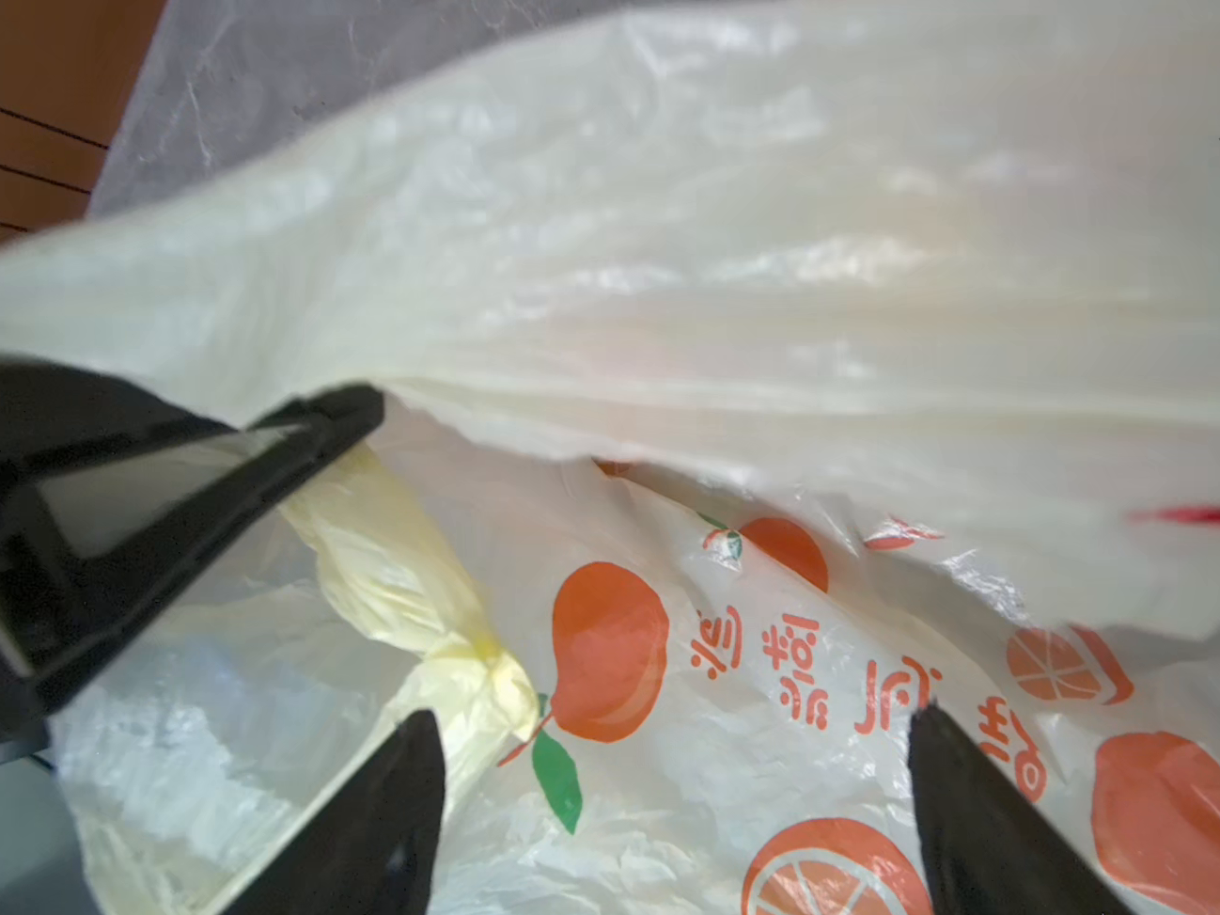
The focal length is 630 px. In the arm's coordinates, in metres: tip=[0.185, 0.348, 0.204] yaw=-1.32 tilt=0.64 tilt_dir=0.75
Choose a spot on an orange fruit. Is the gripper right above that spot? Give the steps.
Orange fruit: pixel (612, 627)
Where the gripper would land: (816, 545)
Gap right in the image ≈ -0.064 m
Gap up in the image ≈ -0.021 m
Image right, in the arm's axes = (cos(yaw), sin(yaw)) = (cos(-1.32), sin(-1.32)) = (0.248, -0.969)
Image up, in the arm's axes = (-sin(yaw), cos(yaw)) = (0.969, 0.248)
Move = gap right × image right + gap up × image up = -0.064 × (0.248, -0.969) + (-0.021) × (0.969, 0.248) = (-0.036, 0.057) m
Target = tip + move = (0.185, 0.348) + (-0.036, 0.057) = (0.149, 0.405) m
Length of the move = √((-0.036)² + 0.057²) = 0.067 m
Lined up (within 0.02 m)? 0.067 ≥ 0.02, so no
